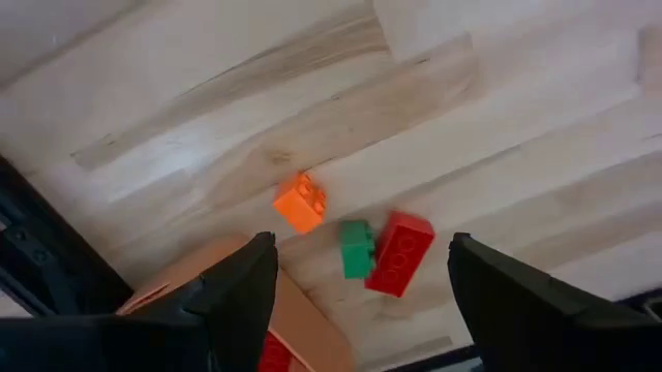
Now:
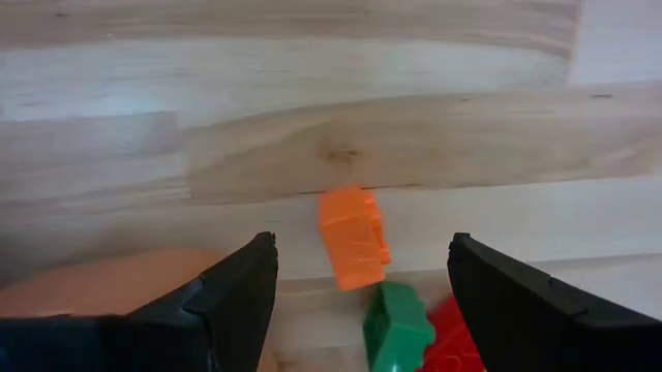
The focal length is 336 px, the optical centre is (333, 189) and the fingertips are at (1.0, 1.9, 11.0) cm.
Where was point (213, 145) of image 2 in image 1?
[209, 178]
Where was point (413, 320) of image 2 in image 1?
[358, 240]
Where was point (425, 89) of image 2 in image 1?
[310, 102]
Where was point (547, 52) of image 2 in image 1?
[372, 51]
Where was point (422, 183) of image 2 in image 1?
[335, 155]
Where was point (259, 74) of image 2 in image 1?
[215, 133]
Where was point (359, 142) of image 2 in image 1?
[287, 146]
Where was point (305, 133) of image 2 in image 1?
[254, 154]
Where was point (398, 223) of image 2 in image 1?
[334, 185]
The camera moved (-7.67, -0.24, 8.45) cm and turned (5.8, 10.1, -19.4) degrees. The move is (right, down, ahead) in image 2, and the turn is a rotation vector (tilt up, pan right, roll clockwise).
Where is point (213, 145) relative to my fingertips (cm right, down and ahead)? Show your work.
In image 1: (209, 178)
Lens distortion: small
Without the rotation = (209, 178) rotated by (-5.8, -10.1, 19.4) degrees = (144, 158)
Parallax in x = 144 - 213 = -69 px
Pixels from centre = 144 - 333 = -189 px
Depth = (focal length * move right - pixels from centre * move ahead) / parallax = (336 * (-7.67) - (-189) * 8.45) / (-69) = (-2577.12 - (-1597.05)) / (-69) = -980.07 / (-69) = 14.2 cm
Right of the camera = (x - centre x) * depth / focal length = (213 - 333) * 14.2 / 336 = -5.1 cm
Down from the camera = (y - centre y) * depth / focal length = (145 - 189) * 14.2 / 336 = -1.9 cm
From the fingertips = (right, down, depth) - fingertips = (-5.1, -1.9, 14.2) - (1.0, 1.9, 11.0) = (-6.1, -3.8, 3.2) cm
Between the fingers? no
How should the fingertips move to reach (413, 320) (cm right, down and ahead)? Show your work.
In image 1: (358, 240)
Lens distortion: small
Without the rotation = (358, 240) rotated by (-5.8, -10.1, 19.4) degrees = (275, 271)
Parallax in x = 275 - 413 = -138 px
Pixels from centre = 275 - 333 = -58 px
Depth = (focal length * move right - pixels from centre * move ahead) / parallax = (336 * (-7.67) - (-58) * 8.45) / (-138) = (-2577.12 - (-490.1)) / (-138) = -2087.02 / (-138) = 15.1 cm
Right of the camera = (x - centre x) * depth / focal length = (413 - 333) * 15.1 / 336 = 3.6 cm
Down from the camera = (y - centre y) * depth / focal length = (320 - 189) * 15.1 / 336 = 5.9 cm
From the fingertips = (right, down, depth) - fingertips = (3.6, 5.9, 15.1) - (1.0, 1.9, 11.0) = (2.6, 4.0, 4.1) cm
Between the fingers? no
